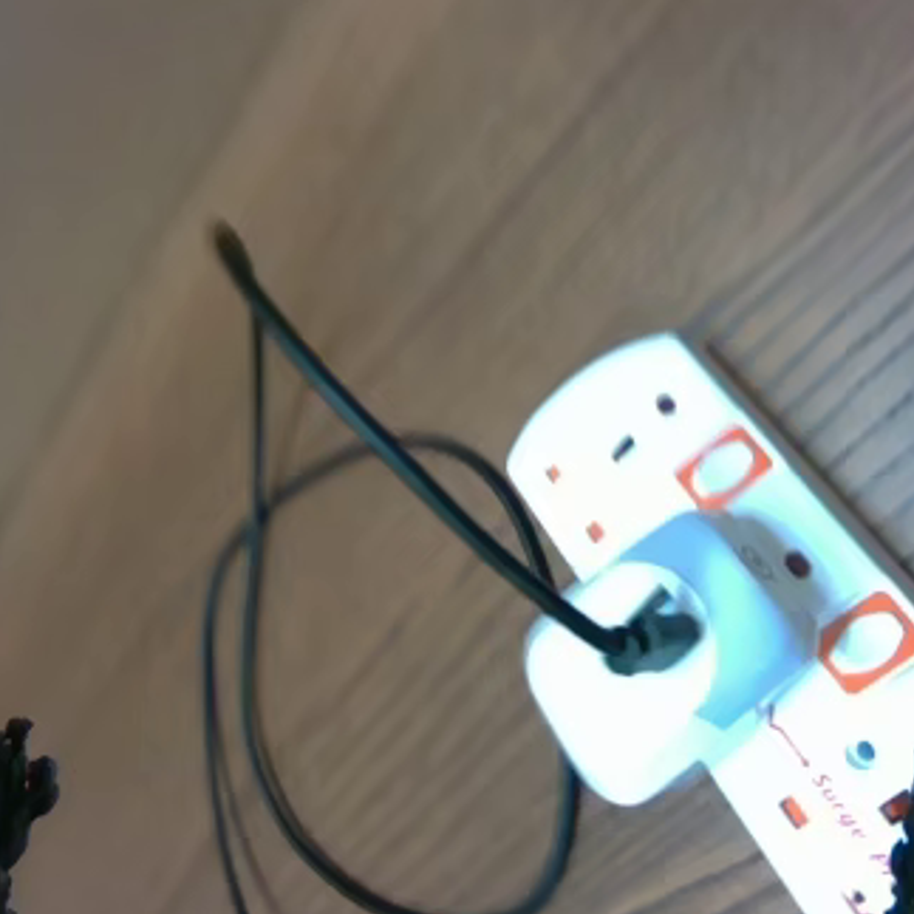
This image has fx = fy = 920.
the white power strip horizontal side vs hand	Right.
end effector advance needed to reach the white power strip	0.158 meters.
